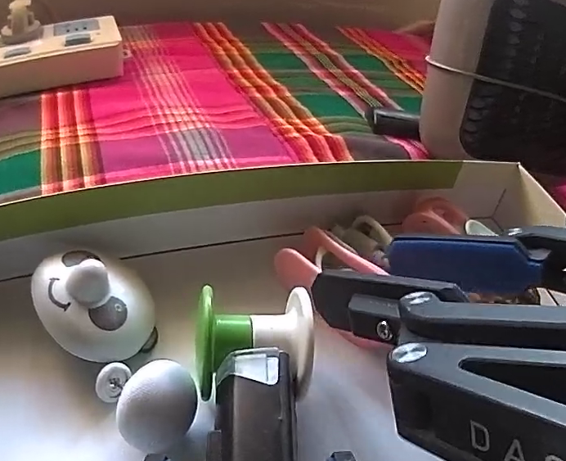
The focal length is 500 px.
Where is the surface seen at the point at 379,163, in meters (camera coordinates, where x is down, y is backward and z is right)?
(-0.027, -0.197, 0.038)

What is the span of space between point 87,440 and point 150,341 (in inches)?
1.49

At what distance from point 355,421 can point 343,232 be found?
3.10 inches

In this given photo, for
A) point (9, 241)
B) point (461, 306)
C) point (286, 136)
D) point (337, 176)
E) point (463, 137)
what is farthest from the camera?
point (286, 136)

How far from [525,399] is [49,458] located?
0.123m

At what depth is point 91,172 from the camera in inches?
8.94

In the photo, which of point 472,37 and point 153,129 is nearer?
point 472,37

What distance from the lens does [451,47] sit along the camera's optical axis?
23.7 centimetres

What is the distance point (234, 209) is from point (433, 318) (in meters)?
0.100

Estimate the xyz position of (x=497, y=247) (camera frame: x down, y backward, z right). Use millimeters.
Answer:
(3, -143, 65)

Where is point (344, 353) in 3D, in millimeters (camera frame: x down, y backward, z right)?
(41, -167, 21)

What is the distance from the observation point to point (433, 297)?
0.379 ft

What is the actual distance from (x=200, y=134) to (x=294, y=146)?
50mm

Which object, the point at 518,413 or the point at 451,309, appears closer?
the point at 518,413

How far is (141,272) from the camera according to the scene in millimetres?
179

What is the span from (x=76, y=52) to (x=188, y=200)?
18.6 centimetres

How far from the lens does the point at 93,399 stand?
5.44 inches

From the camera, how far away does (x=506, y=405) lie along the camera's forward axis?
71mm

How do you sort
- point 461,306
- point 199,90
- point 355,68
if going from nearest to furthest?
1. point 461,306
2. point 199,90
3. point 355,68

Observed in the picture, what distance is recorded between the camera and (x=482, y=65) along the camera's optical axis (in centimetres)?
23.0

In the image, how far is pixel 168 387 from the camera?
0.122 meters

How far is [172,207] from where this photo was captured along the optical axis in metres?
0.177

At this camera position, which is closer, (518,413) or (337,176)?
(518,413)
